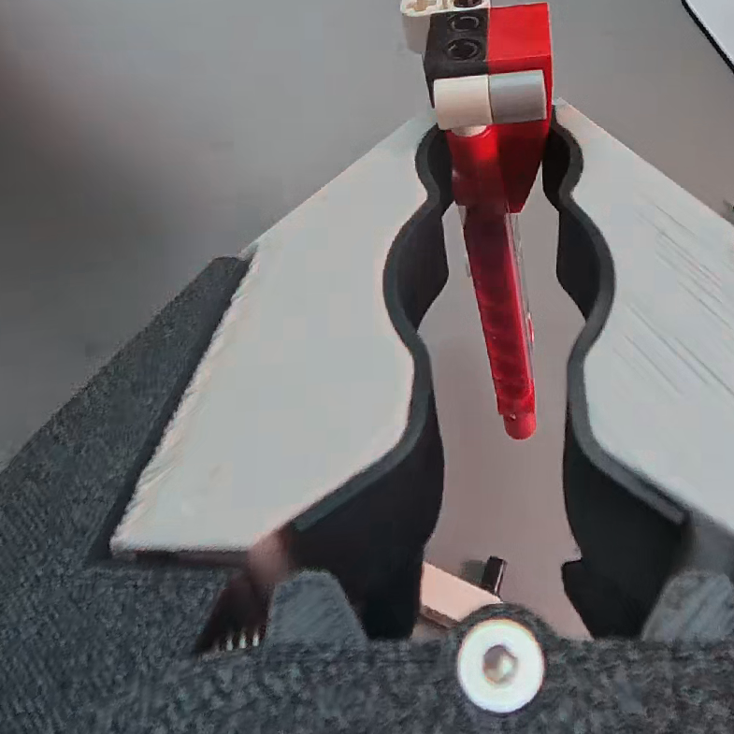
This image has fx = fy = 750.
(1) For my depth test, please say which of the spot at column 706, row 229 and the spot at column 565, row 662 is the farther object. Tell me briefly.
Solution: The spot at column 706, row 229 is further.
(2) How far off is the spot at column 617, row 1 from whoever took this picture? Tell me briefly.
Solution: Depth: 304 mm.
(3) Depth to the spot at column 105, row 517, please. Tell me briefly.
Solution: 75 mm.
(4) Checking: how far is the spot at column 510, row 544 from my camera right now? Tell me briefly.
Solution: 196 mm or so.
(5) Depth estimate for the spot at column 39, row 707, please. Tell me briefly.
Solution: That's 66 mm.
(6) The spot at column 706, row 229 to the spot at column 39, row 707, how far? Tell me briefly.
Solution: Looks like 81 mm.
